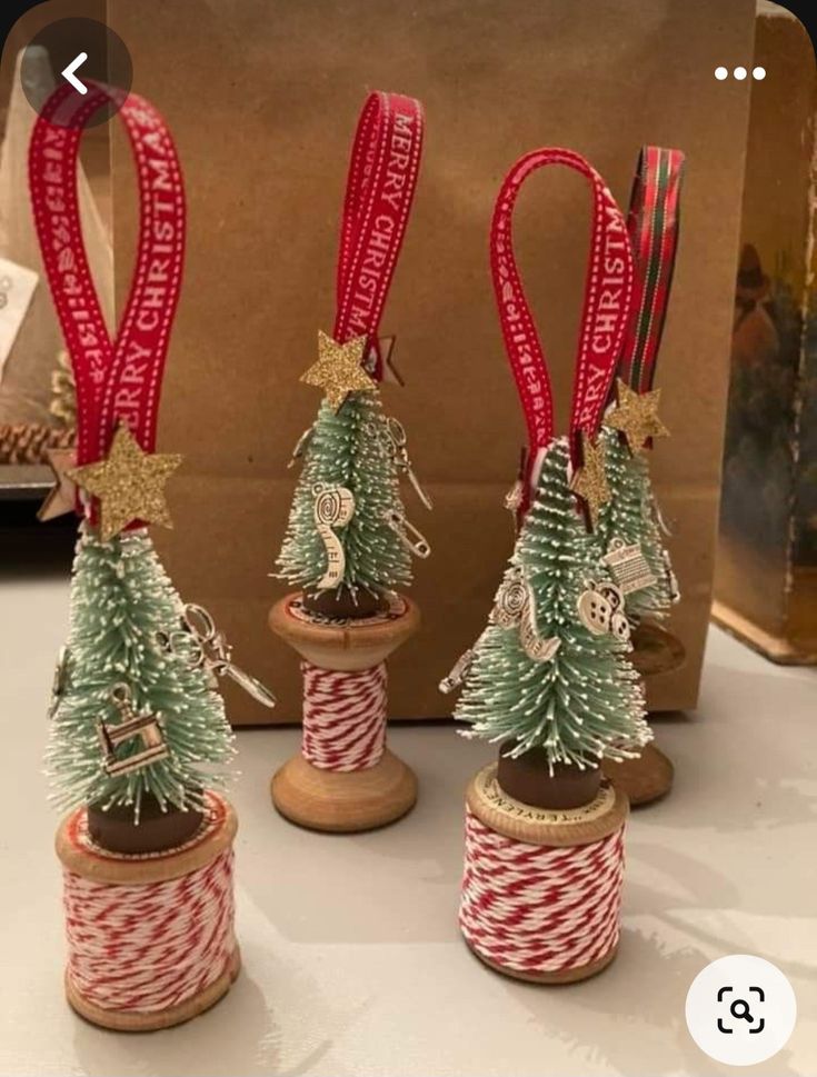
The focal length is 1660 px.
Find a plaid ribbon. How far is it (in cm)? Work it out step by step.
Location: (651, 259)
Edges: (638, 390), (663, 148)
Size in pixels = √((663 - 638)² + (390 - 148)²) = 243 px
Physical size ≈ 6.3 cm
Depth = focal length · physical size / size in pixels = 1660 · 6.3 / 243 = 43.0 cm
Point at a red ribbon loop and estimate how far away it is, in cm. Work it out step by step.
Location: (72, 285)
Edges: (99, 85), (106, 455)
Size in pixels = √((106 - 99)² + (455 - 85)²) = 370 px
Physical size ≈ 7.0 cm
Depth = focal length · physical size / size in pixels = 1660 · 7.0 / 370 = 31.4 cm
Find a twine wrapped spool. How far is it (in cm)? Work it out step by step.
Location: (345, 720)
Edges: (342, 620), (345, 831)
Size in pixels = √((345 - 342)² + (831 - 620)²) = 211 px
Physical size ≈ 5.3 cm
Depth = focal length · physical size / size in pixels = 1660 · 5.3 / 211 = 41.7 cm
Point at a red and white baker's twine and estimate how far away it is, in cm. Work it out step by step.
Location: (150, 937)
Edges: (68, 961), (232, 913)
Size in pixels = √((232 - 68)² + (961 - 913)²) = 171 px
Physical size ≈ 3.4 cm
Depth = focal length · physical size / size in pixels = 1660 · 3.4 / 171 = 33.0 cm
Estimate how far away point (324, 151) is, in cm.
44.2
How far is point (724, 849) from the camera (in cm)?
41.2
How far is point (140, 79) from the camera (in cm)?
43.1
